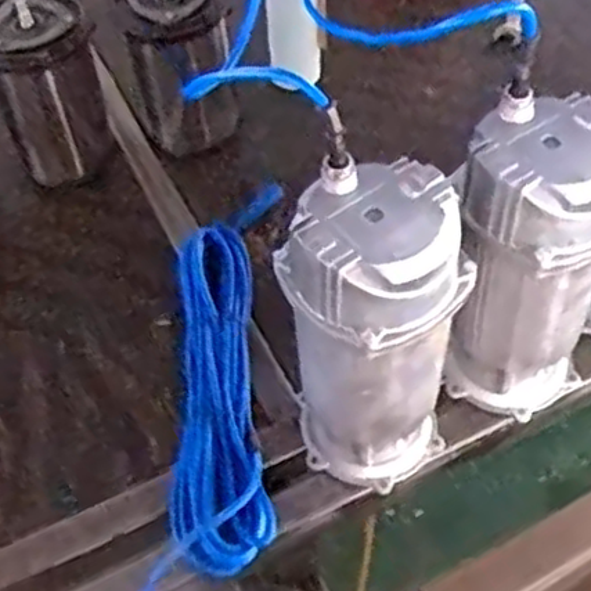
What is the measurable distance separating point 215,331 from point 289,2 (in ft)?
1.494

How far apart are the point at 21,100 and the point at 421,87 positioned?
503mm

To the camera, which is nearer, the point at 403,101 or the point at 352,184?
the point at 352,184

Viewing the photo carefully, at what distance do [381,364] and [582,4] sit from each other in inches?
31.76

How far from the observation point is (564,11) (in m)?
1.214

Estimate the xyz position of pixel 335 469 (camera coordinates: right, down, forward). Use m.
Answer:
(0.037, 0.160, 0.804)

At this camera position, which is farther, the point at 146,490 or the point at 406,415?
the point at 146,490

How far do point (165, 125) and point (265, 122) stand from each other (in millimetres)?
127

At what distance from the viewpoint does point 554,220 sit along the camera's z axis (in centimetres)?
63.6

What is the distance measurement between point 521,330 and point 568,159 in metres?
0.162

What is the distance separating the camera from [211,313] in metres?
0.877

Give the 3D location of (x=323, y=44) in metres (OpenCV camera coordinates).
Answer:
(0.038, -0.346, 1.171)

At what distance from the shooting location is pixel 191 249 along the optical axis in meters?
0.899

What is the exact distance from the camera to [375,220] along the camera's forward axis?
61.6cm

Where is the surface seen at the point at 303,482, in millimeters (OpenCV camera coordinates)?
(8, 174, 813)

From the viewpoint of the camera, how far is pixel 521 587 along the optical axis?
754 millimetres

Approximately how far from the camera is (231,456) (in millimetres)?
792

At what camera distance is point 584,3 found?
3.930 ft

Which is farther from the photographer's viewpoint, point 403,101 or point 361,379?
point 403,101

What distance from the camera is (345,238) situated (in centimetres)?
59.5

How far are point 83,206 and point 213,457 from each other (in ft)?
1.321

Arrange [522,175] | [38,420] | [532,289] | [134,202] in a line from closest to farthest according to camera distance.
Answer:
[522,175] → [532,289] → [38,420] → [134,202]

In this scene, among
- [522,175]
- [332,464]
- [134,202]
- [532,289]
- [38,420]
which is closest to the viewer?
[522,175]
